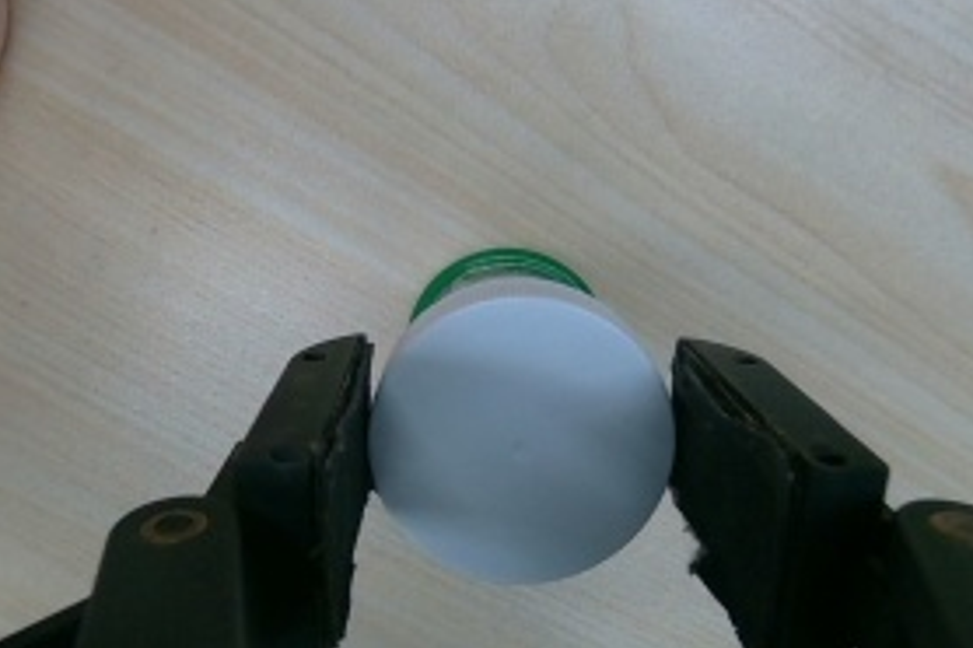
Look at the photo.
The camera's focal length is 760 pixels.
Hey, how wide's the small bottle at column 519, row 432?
37 mm
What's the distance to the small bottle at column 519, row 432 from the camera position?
88 mm
